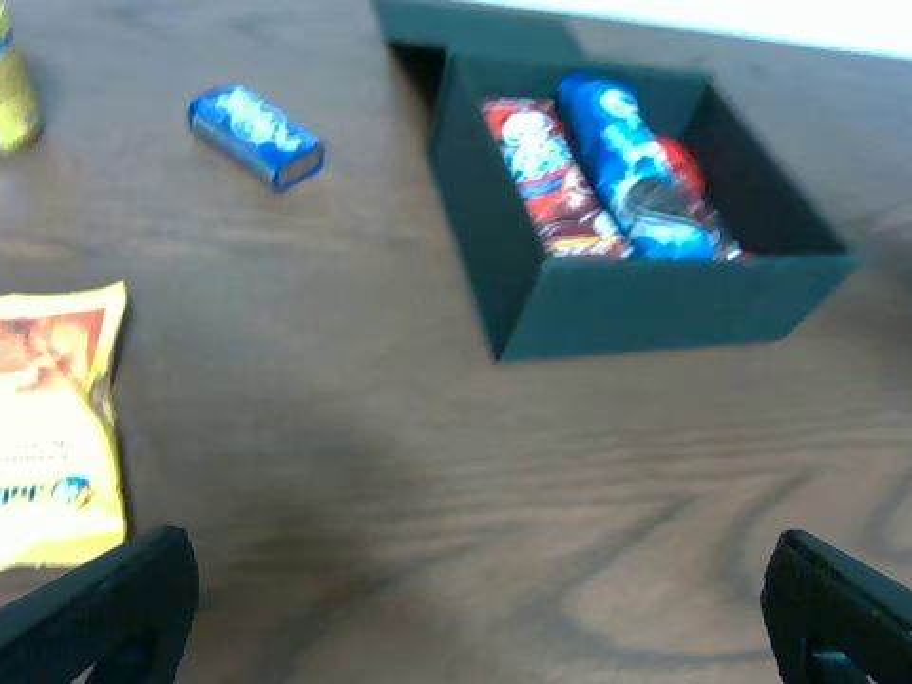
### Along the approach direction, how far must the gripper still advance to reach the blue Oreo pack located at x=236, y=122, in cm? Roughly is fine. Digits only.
32

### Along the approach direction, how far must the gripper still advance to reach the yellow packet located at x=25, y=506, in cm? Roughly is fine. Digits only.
10

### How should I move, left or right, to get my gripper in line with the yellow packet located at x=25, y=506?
left

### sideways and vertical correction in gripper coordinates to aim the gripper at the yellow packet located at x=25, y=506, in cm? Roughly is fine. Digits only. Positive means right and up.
[-16, -7]

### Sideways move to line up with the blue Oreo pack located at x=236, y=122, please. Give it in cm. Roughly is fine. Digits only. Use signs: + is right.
-14

